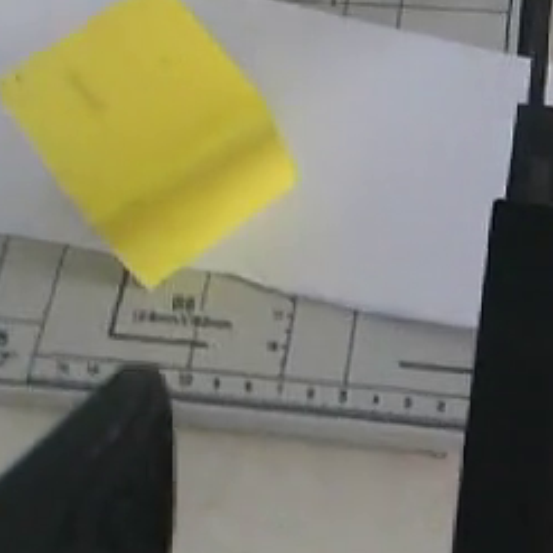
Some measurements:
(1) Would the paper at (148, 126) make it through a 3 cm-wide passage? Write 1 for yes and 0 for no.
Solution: 0
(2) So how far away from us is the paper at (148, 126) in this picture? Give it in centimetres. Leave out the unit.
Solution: 33
